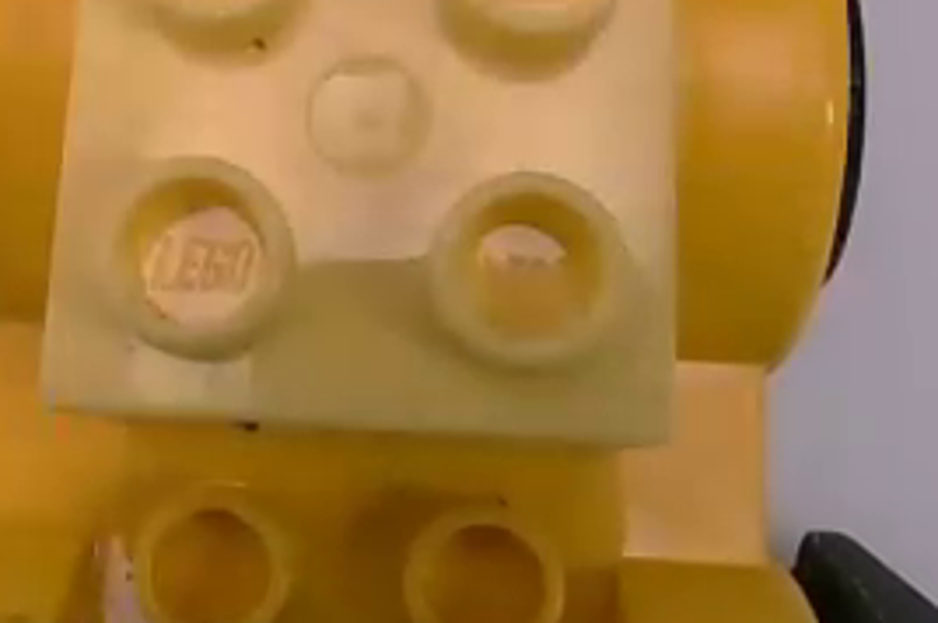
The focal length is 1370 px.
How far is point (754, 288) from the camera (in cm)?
8.1
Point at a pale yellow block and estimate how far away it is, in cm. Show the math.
Position in the image: (365, 120)
Endpoints: (79, 51), (673, 86)
Span in pixels = √((673 − 79)² + (86 − 51)²) = 595 px
Actual span ≈ 3.1 cm
Distance = focal length × actual span / span in pixels = 1370 × 3.1 / 595 = 7.1 cm
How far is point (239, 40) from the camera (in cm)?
7.1
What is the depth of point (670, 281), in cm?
6.9
